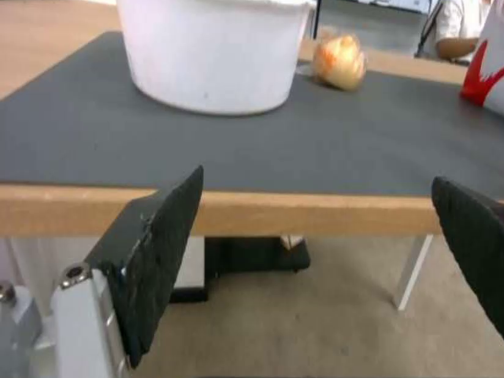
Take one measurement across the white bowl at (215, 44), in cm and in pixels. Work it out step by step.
Actual size ≈ 18.7 cm
Endpoints: (121, 22), (296, 64)
Apparent size = √((296 − 121)² + (64 − 22)²) = 180 px
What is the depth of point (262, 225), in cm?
25.4
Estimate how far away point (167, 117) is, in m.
0.308
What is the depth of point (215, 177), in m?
0.247
